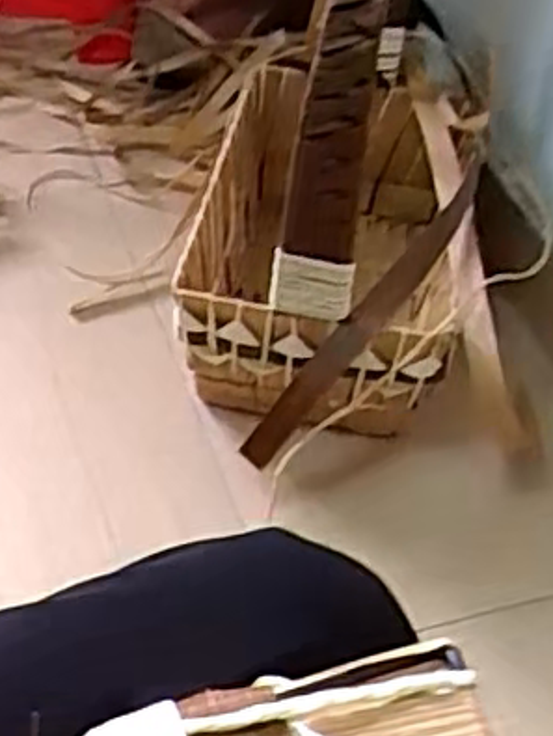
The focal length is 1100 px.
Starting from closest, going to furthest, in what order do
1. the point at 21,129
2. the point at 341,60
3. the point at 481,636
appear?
the point at 341,60 < the point at 481,636 < the point at 21,129

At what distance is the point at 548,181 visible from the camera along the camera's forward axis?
1082 millimetres

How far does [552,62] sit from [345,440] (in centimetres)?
42.2

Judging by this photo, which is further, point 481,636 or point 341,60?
point 481,636

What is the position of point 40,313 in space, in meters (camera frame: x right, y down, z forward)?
(-0.236, -0.054, 1.086)

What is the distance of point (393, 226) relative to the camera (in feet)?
3.95

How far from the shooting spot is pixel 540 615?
0.89 m

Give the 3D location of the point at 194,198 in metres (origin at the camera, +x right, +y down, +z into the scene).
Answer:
(-0.088, -0.178, 1.180)

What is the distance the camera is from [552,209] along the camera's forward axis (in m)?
1.07

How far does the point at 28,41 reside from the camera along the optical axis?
1345 millimetres

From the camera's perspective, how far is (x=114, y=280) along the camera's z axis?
1.12 meters

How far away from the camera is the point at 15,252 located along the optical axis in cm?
114.6

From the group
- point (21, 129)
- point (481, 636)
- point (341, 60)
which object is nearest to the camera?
point (341, 60)

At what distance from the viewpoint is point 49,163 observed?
4.021ft

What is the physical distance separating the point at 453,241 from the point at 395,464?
0.20 m

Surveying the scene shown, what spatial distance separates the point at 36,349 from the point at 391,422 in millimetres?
355

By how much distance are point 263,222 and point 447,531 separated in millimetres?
417

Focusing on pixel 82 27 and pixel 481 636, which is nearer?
pixel 481 636

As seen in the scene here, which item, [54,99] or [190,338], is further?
[54,99]

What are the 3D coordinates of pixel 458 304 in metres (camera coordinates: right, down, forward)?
(0.144, -0.049, 0.897)

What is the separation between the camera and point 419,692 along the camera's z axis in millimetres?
232

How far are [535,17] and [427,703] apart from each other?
3.316ft

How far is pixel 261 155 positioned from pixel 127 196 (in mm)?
164
